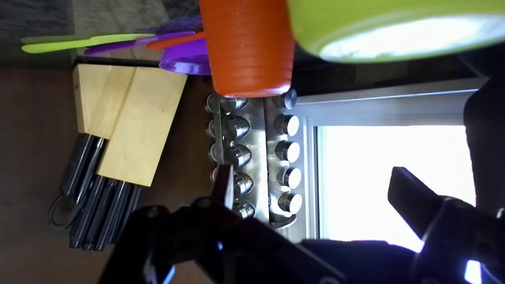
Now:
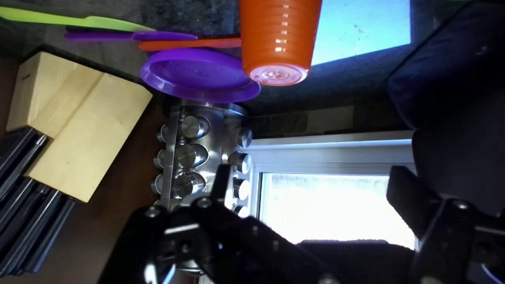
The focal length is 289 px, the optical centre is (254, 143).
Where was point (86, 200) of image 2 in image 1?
[148, 185]
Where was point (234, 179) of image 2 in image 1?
[282, 143]
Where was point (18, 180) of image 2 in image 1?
[93, 177]
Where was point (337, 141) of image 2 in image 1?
[388, 95]
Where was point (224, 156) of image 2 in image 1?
[268, 121]
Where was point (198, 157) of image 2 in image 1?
[239, 130]
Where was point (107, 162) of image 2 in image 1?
[158, 149]
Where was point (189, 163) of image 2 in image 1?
[233, 137]
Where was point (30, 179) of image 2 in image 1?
[101, 176]
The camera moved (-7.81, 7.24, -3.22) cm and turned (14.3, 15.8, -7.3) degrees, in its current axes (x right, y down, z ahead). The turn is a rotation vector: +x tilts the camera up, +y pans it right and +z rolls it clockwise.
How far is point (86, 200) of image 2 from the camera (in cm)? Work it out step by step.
Same point in image 1: (148, 185)
Lens distortion: small
With the camera's turn undone = (148, 185) rotated by (-14.3, -15.8, 7.3) degrees = (20, 254)
Shift in x = 20 − 86 = -66 px
Pixels from centre = 20 − 254 = -234 px
Depth = (focal length × move right − pixels from centre × move ahead) / shift = (289 × (-7.81) − (-234) × (-3.22)) / (-66) = (-2257.09 − 753.48) / (-66) = -3010.57 / (-66) = 45.6 cm
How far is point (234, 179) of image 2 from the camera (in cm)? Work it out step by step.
Same point in image 1: (282, 143)
Lens distortion: small
With the camera's turn undone = (282, 143) rotated by (-14.3, -15.8, 7.3) degrees = (196, 216)
Shift in x = 196 − 234 = -38 px
Pixels from centre = 196 − 254 = -58 px
Depth = (focal length × move right − pixels from centre × move ahead) / shift = (289 × (-7.81) − (-58) × (-3.22)) / (-38) = (-2257.09 − 186.76) / (-38) = -2443.85 / (-38) = 64.3 cm
